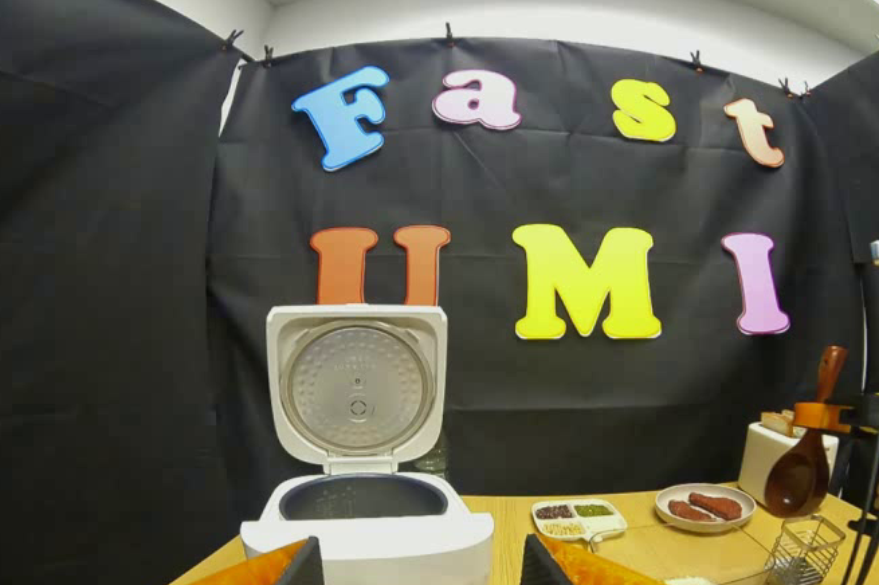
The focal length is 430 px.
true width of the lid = 22.4 cm
